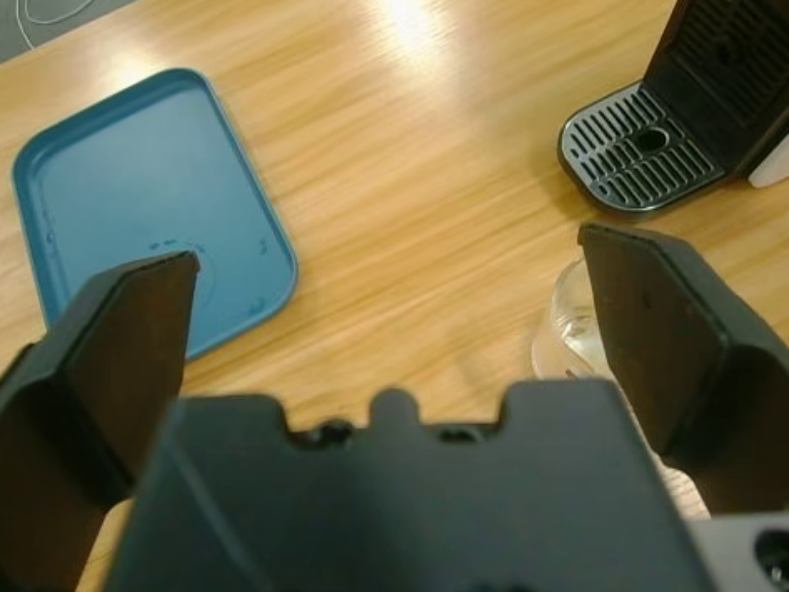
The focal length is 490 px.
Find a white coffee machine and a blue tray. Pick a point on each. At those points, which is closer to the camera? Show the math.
White coffee machine: at (776, 70), depth ~ 23.5 cm
Blue tray: at (142, 175), depth ~ 38.0 cm
Depths: 23.5 < 38.0
Closer: white coffee machine
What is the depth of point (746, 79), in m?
0.253
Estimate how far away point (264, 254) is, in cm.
34.3
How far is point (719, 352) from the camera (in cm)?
7.3
